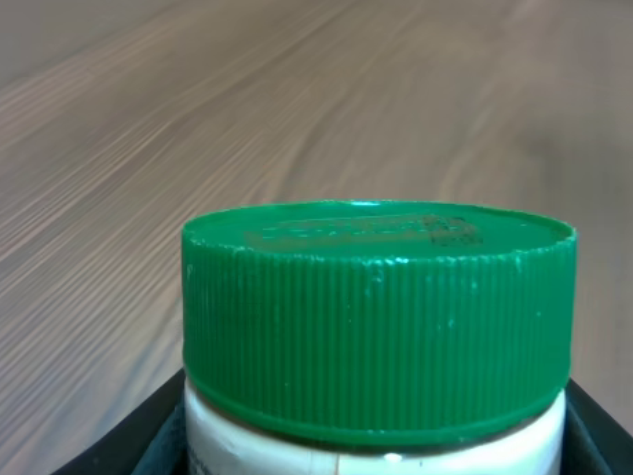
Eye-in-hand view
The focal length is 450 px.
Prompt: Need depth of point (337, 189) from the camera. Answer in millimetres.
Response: The camera is 317 millimetres from point (337, 189).

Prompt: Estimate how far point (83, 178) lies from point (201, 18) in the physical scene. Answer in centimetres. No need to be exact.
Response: 28 centimetres

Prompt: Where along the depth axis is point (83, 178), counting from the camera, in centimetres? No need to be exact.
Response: It's about 31 centimetres away.

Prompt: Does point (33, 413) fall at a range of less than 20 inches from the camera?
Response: Yes.

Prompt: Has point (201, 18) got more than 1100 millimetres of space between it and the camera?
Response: No.

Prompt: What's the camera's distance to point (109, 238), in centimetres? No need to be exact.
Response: Looks like 28 centimetres.

